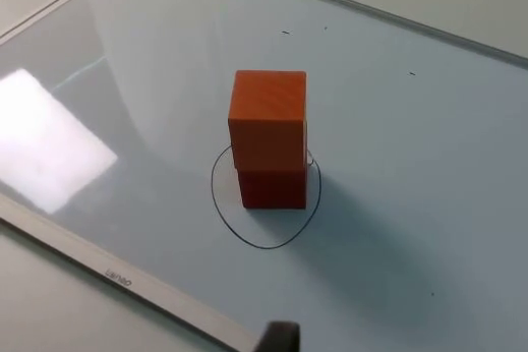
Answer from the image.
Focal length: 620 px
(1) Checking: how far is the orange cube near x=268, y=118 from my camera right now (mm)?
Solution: 395
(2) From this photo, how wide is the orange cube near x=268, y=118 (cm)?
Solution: 5.0
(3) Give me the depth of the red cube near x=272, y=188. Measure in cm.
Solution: 45.3
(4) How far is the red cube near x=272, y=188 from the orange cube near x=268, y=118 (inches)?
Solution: 2.9
